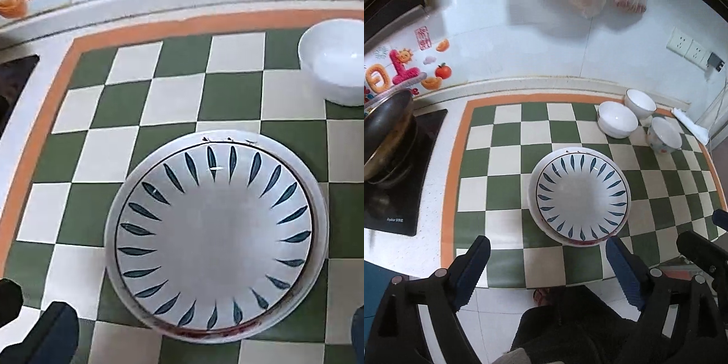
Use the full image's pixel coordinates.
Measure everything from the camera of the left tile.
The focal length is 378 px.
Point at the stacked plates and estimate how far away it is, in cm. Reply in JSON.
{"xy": [217, 232], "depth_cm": 34.9}
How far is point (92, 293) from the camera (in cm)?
36.7
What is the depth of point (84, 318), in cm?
35.7
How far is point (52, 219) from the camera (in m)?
0.42
